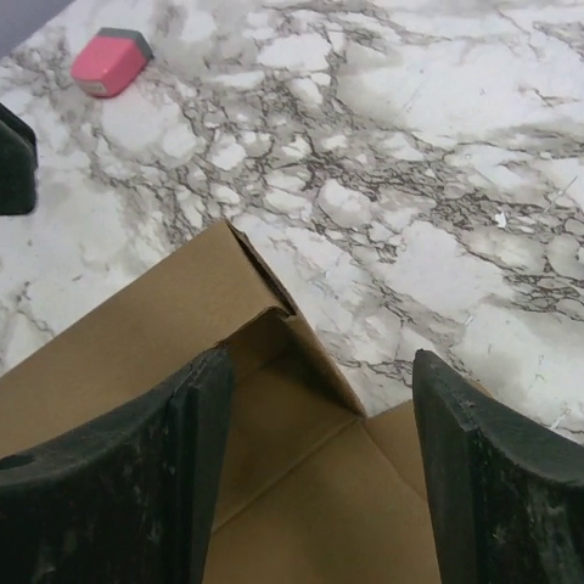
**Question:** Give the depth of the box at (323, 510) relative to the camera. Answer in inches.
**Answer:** Depth: 8.4 inches.

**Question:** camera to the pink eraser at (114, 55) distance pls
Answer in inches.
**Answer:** Roughly 15.0 inches from the viewpoint.

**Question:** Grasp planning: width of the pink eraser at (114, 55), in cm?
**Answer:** roughly 5.9 centimeters

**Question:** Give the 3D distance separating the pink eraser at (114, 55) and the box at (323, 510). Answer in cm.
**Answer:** That's roughly 34.9 centimeters.

